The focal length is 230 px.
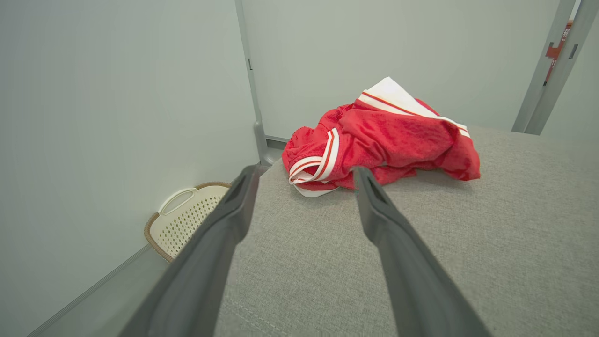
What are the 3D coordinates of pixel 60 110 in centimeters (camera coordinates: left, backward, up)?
(41.9, -38.2, 9.1)

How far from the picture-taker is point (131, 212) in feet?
1.73

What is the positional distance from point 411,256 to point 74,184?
58.7 cm

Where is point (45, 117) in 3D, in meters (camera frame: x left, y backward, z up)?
(0.431, -0.367, 0.076)

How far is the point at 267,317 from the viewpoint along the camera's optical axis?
0.20 meters

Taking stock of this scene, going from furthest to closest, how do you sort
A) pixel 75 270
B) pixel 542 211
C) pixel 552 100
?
pixel 552 100, pixel 75 270, pixel 542 211

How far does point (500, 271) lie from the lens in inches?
7.68

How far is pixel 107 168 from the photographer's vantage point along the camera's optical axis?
465 mm

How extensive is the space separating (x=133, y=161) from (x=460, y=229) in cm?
60.9

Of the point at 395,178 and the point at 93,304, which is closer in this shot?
the point at 395,178

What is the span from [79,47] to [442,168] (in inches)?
24.11

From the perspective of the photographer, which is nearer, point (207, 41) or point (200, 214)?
point (207, 41)

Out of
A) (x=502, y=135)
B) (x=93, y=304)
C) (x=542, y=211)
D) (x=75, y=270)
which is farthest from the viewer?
(x=93, y=304)

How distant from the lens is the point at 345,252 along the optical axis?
9.10 inches

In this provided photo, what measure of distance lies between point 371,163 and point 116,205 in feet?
1.80

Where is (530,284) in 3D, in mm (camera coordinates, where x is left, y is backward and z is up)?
(-198, -183, -105)

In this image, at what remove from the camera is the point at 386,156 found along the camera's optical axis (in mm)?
272

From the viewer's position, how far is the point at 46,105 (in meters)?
0.36

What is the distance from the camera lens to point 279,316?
19.8cm

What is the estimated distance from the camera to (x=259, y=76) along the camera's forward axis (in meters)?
0.96

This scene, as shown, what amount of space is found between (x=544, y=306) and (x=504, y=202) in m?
0.12

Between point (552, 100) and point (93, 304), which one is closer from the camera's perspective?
point (93, 304)

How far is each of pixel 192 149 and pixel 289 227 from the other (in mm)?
474
